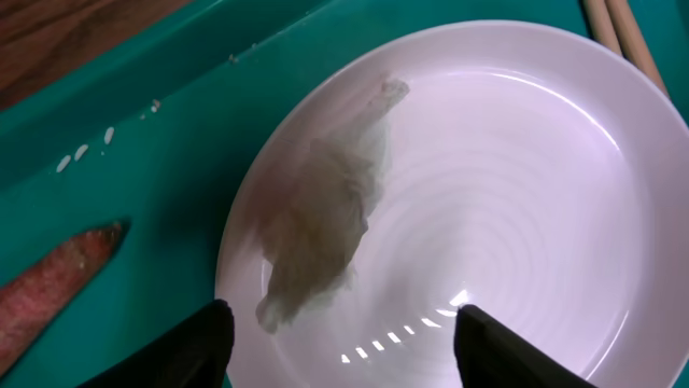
Aiming the tool tip at the white bowl at <530, 220> without moving forward requires 75mm right and 1mm up.
In the gripper's forward direction, the gap from the tips to the white bowl at <530, 220> measures 51mm.
